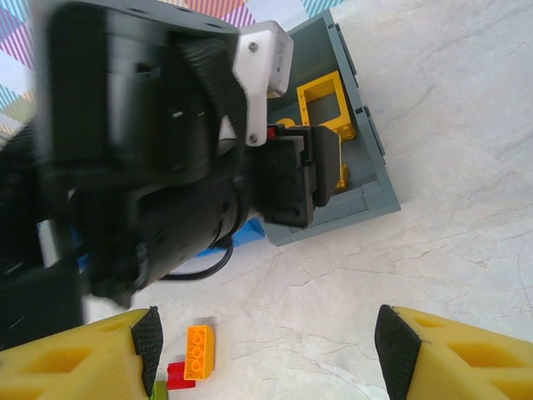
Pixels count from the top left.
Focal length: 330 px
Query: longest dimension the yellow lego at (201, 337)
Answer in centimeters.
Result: 6.4 centimeters.
